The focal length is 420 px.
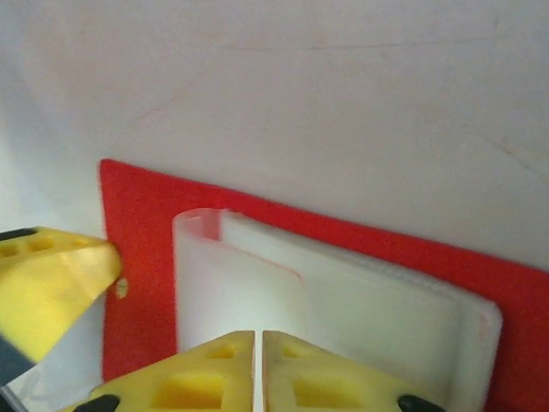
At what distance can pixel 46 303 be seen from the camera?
0.532 ft

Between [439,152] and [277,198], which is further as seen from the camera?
[277,198]

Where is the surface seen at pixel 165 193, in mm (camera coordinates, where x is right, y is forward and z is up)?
(-38, 141, 4)

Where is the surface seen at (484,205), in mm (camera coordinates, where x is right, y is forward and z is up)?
(40, 81, 0)

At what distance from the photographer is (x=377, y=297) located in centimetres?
9.9

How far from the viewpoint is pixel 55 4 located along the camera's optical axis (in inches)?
6.36

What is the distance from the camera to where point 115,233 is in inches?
6.68

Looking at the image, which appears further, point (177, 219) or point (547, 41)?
point (177, 219)

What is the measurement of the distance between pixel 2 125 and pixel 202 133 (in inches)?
6.65

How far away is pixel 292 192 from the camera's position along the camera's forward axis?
0.356ft

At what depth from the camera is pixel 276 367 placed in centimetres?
7.3

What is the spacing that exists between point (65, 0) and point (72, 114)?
0.147ft

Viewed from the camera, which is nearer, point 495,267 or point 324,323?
point 495,267

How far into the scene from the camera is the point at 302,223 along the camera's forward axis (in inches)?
4.21

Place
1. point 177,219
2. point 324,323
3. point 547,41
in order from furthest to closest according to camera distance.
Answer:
point 177,219 → point 324,323 → point 547,41

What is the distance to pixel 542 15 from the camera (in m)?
0.069

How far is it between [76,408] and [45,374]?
27.0 centimetres

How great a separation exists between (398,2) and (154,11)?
0.078m

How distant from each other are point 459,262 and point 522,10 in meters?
0.046

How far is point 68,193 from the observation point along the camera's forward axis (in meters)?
0.192

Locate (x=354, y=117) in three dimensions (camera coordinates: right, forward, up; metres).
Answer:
(0.018, 0.093, 0.020)

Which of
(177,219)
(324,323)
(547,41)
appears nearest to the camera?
(547,41)
